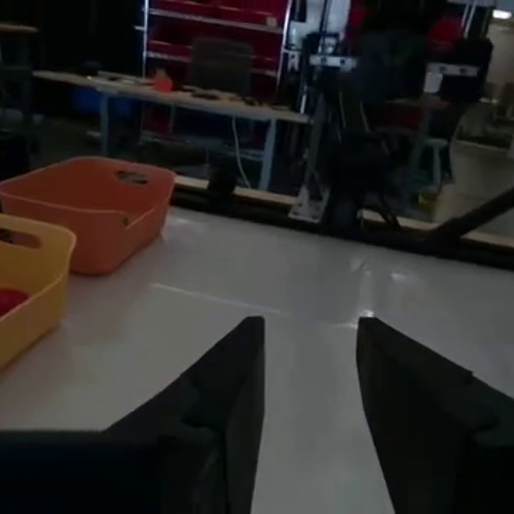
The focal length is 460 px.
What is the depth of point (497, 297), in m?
0.60
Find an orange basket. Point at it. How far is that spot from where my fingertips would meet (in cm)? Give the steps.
Where the fingertips would meet: at (317, 342), depth ~ 11.0 cm
Orange basket: at (97, 194), depth ~ 64.8 cm
Ahead = object depth - fingertip depth = 64.8 - 11.0 = 53.8 cm
Right of the fingertips ~ -25.9 cm
Down from the fingertips ~ -11.3 cm
Distance = sqrt(ahead**2 + right**2 + down**2) = sqrt(53.8**2 + (-25.9)**2 + (-11.3)**2) = 60.8 cm
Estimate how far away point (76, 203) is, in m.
0.62
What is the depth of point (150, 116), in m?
3.55
